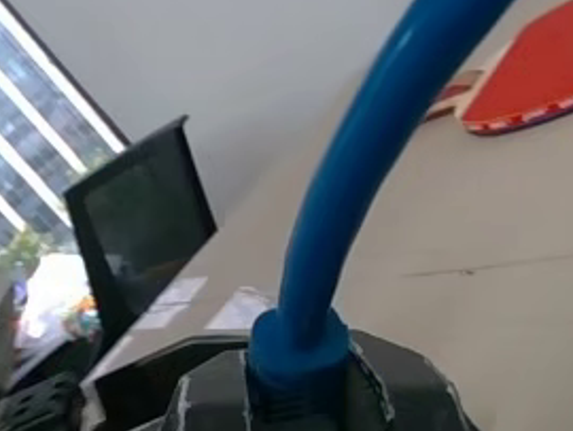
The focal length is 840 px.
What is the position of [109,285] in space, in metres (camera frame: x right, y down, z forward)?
(-0.269, 0.107, 1.251)

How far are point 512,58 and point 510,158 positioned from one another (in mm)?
116

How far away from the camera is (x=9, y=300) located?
0.972 feet

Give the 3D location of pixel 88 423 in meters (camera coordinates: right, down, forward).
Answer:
(-0.075, 0.078, 0.306)

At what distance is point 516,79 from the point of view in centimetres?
54.9

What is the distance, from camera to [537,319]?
35.1 centimetres

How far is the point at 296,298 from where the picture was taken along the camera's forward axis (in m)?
0.080

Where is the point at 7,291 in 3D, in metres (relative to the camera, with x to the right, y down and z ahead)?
(-0.101, 0.028, 0.295)

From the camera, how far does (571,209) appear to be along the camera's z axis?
405mm

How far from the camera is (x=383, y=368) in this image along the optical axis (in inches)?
3.35

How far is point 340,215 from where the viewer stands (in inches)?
2.83

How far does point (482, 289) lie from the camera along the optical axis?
1.303 ft

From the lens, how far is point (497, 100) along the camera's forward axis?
54.4 centimetres
